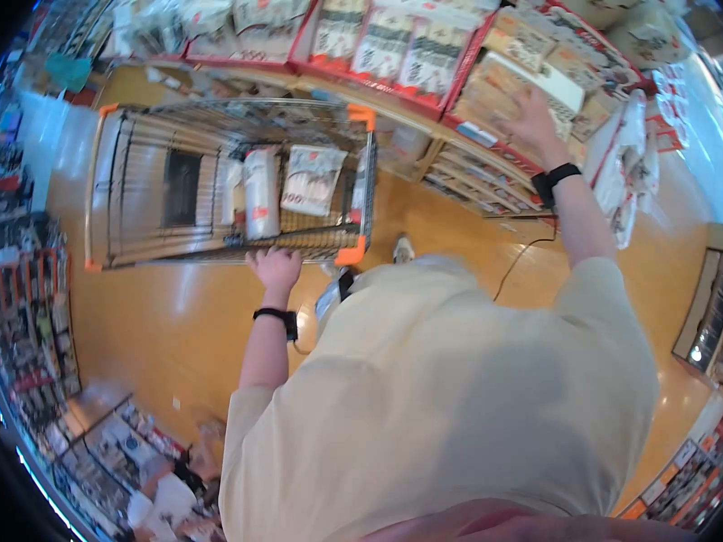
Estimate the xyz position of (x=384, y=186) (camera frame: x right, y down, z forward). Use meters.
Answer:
(0.117, -0.443, 1.409)

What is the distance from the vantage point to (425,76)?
50.3 centimetres

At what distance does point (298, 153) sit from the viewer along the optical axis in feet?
3.145

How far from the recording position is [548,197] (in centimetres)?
42.3

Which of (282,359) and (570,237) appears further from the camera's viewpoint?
(282,359)

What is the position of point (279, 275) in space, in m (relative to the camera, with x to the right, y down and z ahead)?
(-0.172, 0.011, 0.570)

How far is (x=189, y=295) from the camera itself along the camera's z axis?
64.20 inches

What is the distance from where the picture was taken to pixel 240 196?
0.961 metres

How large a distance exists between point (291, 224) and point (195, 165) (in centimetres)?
45.3

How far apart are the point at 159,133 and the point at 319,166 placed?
0.606m

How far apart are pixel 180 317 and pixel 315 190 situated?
1.521m

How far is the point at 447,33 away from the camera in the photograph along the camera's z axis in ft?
1.353

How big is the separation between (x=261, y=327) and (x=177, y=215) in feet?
2.072

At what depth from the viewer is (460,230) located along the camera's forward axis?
133.8 centimetres

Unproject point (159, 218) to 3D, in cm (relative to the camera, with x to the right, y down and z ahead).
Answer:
(-67.7, -16.3, 73.8)

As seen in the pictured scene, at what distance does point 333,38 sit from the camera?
49.5 centimetres

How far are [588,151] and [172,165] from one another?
4.130ft

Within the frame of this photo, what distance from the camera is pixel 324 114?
0.998 metres

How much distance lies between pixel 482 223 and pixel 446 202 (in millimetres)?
212
